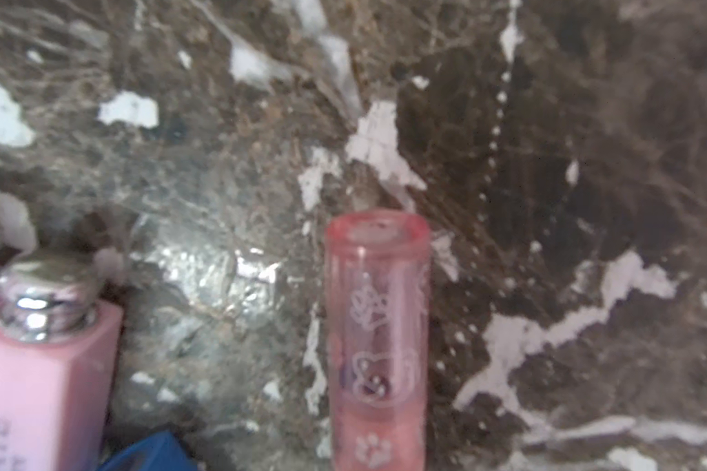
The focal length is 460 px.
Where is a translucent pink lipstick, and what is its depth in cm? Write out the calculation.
Location: (390, 411)
Opposite edges: (331, 411), (425, 411)
Apparent size = 425 - 331 = 94 px
Actual size ~ 1.5 cm
Distance from the camera = focal length * actual size / apparent size = 460 * 1.5 / 94 = 7.3 cm
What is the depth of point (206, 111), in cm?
8.9
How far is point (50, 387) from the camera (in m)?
0.082
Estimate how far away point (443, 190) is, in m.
0.091
